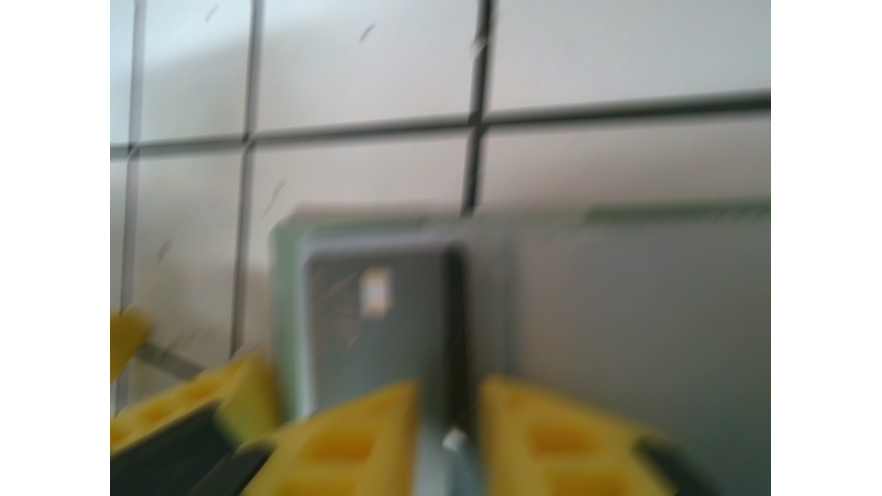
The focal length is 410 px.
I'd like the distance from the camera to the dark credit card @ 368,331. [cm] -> 11.9
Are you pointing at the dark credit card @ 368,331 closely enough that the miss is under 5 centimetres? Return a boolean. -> true
